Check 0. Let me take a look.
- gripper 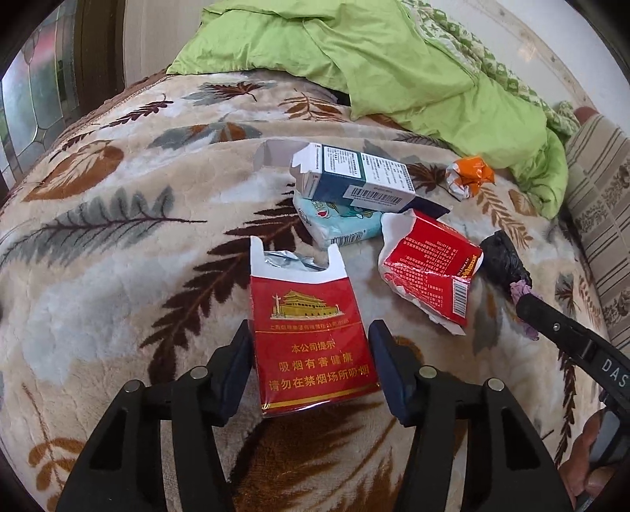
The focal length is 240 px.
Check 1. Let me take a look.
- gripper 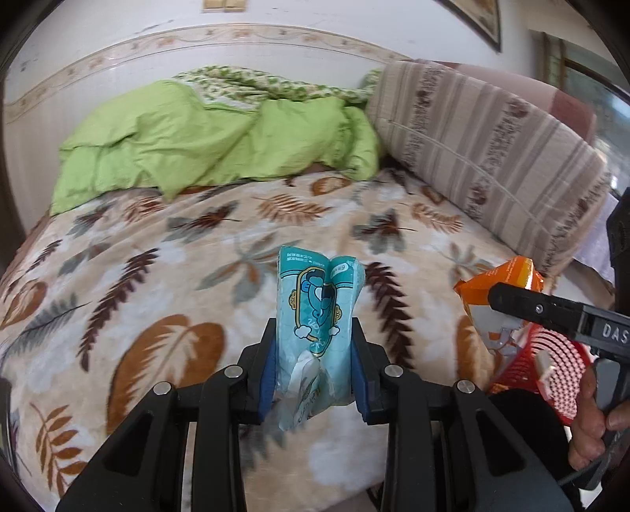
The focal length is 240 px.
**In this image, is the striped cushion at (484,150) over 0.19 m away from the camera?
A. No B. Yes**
B.

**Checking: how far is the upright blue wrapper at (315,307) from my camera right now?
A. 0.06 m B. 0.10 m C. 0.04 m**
B.

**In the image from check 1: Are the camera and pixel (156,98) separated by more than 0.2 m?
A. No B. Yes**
B.

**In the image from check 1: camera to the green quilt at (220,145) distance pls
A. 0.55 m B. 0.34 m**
A.

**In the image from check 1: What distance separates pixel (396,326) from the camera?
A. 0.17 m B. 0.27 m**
B.

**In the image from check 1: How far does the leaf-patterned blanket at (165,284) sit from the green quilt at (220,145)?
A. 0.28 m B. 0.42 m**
B.

